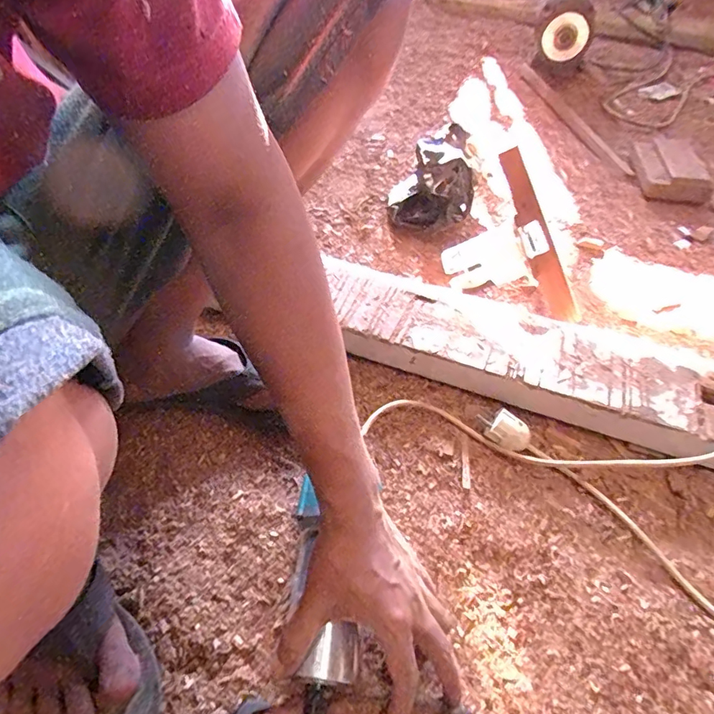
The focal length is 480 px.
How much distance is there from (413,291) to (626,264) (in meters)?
0.40

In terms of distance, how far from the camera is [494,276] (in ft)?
2.23

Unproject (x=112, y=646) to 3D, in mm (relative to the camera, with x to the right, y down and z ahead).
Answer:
(-195, 230, 381)

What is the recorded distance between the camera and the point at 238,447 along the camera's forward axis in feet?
1.75

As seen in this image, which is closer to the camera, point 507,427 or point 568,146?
point 507,427

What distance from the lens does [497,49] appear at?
171.7 centimetres

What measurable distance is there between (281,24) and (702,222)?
0.92 m

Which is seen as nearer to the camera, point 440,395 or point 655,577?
point 655,577

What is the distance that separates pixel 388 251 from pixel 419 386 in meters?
0.30

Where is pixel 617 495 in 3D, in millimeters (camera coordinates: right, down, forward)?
(275, 146, 515)

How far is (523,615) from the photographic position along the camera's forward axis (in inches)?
17.21

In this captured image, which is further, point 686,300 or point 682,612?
point 686,300

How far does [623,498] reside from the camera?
0.51 metres

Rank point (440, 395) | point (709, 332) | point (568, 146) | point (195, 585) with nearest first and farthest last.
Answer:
1. point (195, 585)
2. point (440, 395)
3. point (709, 332)
4. point (568, 146)

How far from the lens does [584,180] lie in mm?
1040

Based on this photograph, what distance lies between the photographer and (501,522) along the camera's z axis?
49.4cm

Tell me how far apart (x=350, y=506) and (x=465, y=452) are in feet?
0.74

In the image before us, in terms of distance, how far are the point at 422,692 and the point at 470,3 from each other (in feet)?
7.88

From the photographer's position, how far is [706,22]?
1728 mm

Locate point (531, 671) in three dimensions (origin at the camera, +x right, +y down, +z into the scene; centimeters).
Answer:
(14.7, 26.5, 40.9)

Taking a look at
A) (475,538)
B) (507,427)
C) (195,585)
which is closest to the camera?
(195,585)

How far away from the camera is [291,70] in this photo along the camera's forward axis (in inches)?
13.07

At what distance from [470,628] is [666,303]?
60.9cm
